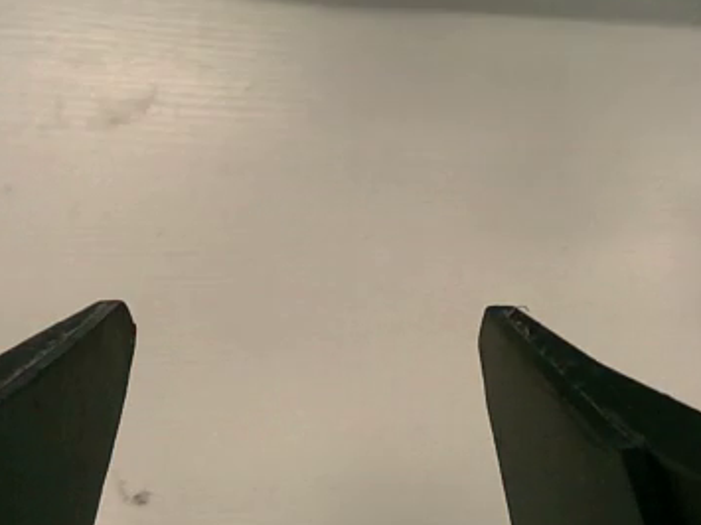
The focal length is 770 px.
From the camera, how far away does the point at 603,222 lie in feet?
1.349

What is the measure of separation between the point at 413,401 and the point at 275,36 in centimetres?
19.8

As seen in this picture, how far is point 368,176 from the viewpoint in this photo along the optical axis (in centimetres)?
39.3

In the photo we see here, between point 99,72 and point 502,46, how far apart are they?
207 mm

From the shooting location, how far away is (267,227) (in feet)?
1.266

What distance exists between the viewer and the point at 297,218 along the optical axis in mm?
388

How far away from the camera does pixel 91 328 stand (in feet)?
0.413

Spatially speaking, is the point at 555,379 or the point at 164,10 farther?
the point at 164,10

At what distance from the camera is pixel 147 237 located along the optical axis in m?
0.377

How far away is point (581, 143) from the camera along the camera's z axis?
409 mm

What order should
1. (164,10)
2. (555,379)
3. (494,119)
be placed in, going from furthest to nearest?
1. (494,119)
2. (164,10)
3. (555,379)

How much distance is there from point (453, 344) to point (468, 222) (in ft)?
0.208

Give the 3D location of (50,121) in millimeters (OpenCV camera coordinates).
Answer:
(-147, -69, 371)

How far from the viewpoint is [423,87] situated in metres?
0.397

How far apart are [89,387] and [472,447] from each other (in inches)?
12.01

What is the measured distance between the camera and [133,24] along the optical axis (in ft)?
1.233

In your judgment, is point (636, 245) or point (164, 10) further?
point (636, 245)

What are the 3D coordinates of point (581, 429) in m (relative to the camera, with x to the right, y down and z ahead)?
(0.027, 0.020, 0.093)

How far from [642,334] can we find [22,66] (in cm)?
34.6

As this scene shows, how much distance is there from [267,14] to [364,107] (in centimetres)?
6.8

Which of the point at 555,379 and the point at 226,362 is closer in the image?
the point at 555,379

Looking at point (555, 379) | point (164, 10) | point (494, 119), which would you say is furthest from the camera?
point (494, 119)

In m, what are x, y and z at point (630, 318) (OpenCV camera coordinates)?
(0.149, 0.030, 0.413)
